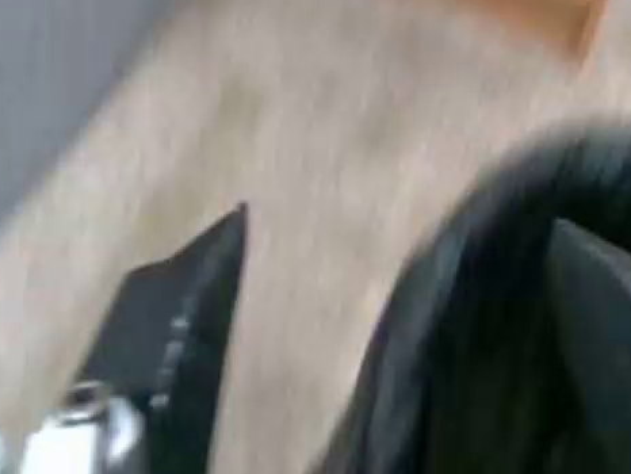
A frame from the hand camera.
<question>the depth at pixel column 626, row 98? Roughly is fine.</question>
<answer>Pixel column 626, row 98 sits about 0.67 meters away.</answer>
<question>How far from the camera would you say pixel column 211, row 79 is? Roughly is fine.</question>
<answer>0.63 meters, roughly.</answer>
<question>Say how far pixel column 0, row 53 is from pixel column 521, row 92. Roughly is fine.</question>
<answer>Somewhere around 0.47 meters.</answer>
